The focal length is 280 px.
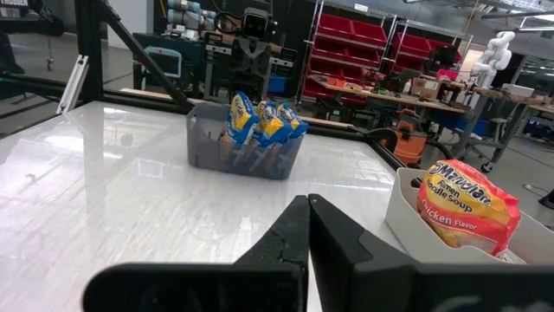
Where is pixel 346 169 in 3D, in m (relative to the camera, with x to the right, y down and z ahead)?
(0.142, 0.025, 0.580)

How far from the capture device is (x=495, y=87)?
10.209 feet

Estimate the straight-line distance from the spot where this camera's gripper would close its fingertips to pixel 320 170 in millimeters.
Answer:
448

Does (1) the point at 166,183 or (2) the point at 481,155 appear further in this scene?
(2) the point at 481,155

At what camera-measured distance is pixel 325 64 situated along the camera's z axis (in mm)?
4370

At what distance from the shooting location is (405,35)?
429.7cm

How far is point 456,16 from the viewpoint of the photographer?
458.6 centimetres

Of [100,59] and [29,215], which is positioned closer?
[29,215]

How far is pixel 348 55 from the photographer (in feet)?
13.982

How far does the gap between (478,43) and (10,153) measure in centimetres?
598.6

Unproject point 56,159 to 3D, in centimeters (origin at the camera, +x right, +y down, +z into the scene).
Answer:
(-32.2, 0.3, 40.2)

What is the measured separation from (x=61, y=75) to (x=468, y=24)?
6068 mm

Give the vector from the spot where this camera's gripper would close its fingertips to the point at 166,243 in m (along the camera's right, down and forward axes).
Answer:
(-0.130, 0.073, 0.188)

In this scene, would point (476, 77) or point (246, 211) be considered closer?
point (246, 211)

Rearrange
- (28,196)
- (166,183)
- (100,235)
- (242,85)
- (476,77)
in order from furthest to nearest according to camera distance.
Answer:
(476,77) > (242,85) > (166,183) > (28,196) > (100,235)

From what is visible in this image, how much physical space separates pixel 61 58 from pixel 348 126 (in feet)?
15.938

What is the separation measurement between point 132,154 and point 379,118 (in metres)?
2.930

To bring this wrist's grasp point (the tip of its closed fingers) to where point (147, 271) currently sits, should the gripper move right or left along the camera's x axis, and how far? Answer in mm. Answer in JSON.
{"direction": "left", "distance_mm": 27}

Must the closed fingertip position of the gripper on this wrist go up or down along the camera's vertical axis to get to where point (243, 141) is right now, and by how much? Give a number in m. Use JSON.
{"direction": "up", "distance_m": 0.044}

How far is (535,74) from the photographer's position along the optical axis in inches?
175.25

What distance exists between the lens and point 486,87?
116.18 inches

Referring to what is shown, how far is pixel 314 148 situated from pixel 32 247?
516 millimetres

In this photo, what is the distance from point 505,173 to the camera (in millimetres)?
3445

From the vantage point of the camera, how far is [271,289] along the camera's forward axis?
1.37 inches

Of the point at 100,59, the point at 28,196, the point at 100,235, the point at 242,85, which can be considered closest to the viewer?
the point at 100,235

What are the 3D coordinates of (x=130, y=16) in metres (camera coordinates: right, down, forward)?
(-2.204, -2.108, 4.129)

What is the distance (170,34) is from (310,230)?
2.850 m
